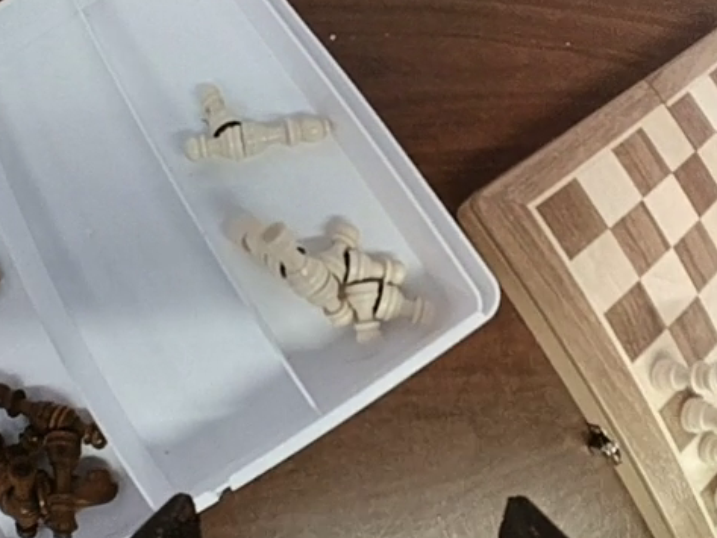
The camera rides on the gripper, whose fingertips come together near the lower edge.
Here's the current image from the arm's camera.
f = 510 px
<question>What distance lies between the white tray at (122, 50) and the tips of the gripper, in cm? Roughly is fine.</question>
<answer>About 26 cm</answer>
